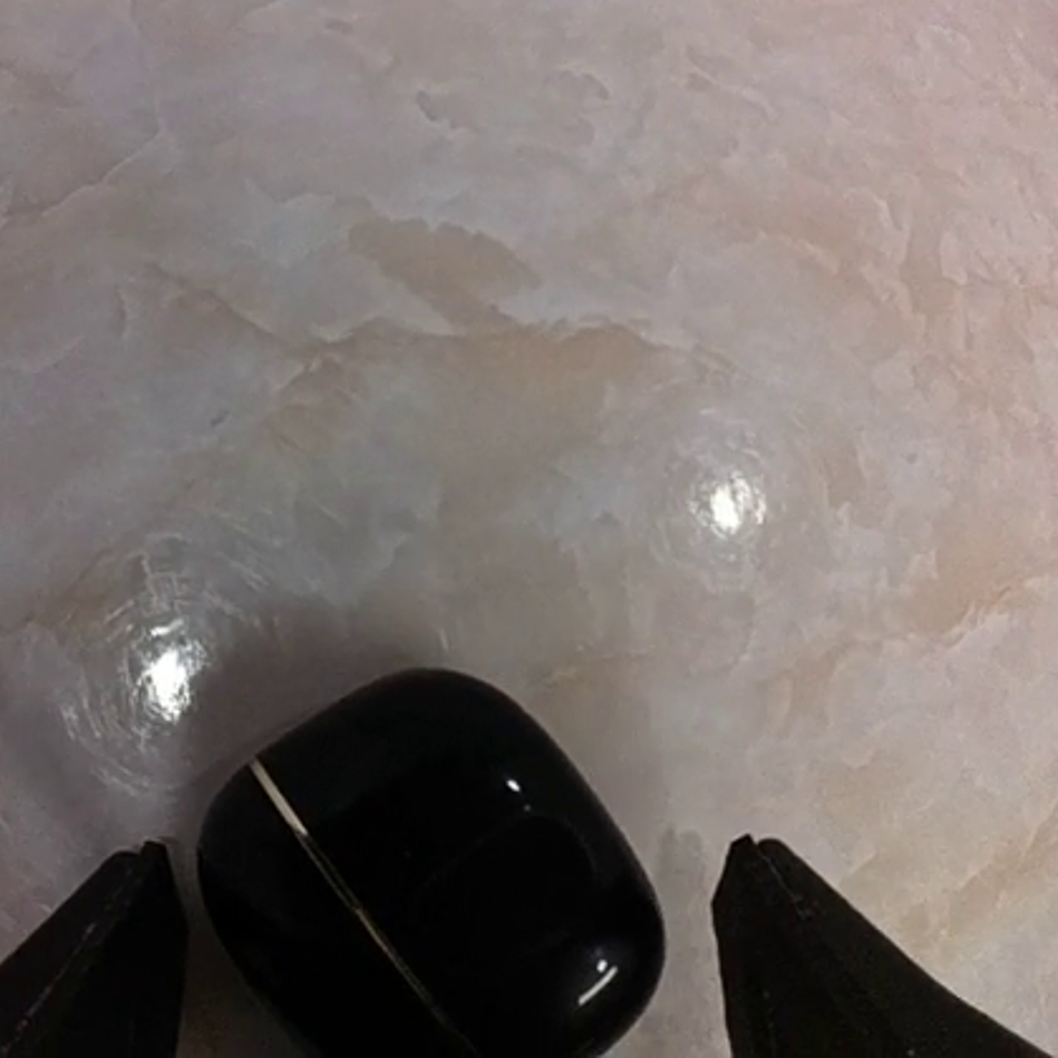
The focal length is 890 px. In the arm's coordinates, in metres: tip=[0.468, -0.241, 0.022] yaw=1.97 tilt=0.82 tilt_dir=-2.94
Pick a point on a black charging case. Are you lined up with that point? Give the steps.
Black charging case: at (424, 887)
Spot straight below the gripper: (447, 895)
Error right in the image ≈ -0.006 m
Error up in the image ≈ 0.002 m
Image right, in the arm's axes = (cos(yaw), sin(yaw)) = (cos(1.97), sin(1.97)) = (-0.389, 0.921)
Image up, in the arm's axes = (-sin(yaw), cos(yaw)) = (-0.921, -0.389)
Move = error right × image right + error up × image up = -0.006 × (-0.389, 0.921) + 0.002 × (-0.921, -0.389) = (0.000, -0.006) m
Goal = tip + move = (0.468, -0.241) + (0.000, -0.006) = (0.468, -0.247) m
Distance to move = √(0.000² + (-0.006)²) = 0.006 m
Lined up (within 0.02 m)? 0.006 < 0.02, so yes
